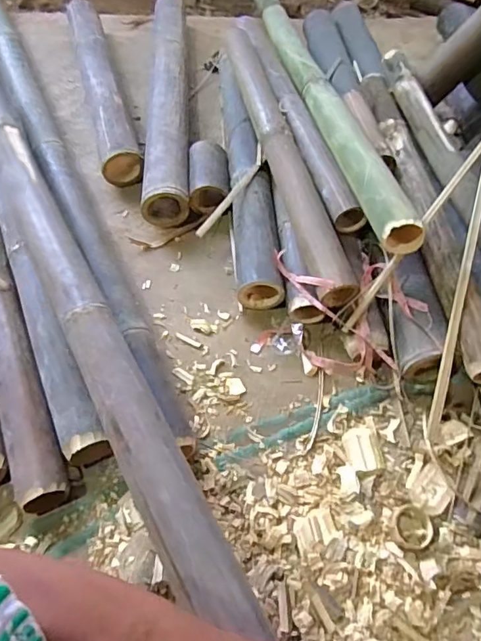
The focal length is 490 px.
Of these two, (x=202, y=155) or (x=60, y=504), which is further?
(x=202, y=155)

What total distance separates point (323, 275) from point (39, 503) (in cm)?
45.7

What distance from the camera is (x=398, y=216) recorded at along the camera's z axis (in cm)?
62.2

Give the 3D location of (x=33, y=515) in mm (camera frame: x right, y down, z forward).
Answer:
(-248, 234, 608)

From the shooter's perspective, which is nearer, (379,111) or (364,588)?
(364,588)

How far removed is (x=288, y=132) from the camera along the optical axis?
820mm

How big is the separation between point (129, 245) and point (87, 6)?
745 millimetres

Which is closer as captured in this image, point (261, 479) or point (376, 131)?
point (261, 479)

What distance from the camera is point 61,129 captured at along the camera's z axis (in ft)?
3.351

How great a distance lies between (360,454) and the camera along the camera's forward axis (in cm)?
63.2

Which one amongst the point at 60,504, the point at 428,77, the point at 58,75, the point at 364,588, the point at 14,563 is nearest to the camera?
the point at 14,563

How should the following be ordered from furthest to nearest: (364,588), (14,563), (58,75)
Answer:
(58,75)
(364,588)
(14,563)

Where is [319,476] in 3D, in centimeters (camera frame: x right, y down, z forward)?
(9.9, 19.6, 62.3)

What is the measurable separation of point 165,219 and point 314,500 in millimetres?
514

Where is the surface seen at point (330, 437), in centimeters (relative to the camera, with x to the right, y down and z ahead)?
(11.9, 15.4, 65.1)

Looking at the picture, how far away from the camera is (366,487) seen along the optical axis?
61.2 cm

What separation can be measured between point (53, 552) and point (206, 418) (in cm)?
23.4

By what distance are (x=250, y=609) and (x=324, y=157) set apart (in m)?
0.637

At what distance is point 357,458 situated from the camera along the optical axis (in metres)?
0.629

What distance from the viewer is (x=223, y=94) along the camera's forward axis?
1037 millimetres

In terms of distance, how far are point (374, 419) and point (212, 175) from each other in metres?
0.493

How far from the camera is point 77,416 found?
2.013 feet

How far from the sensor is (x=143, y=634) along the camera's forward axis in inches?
12.56
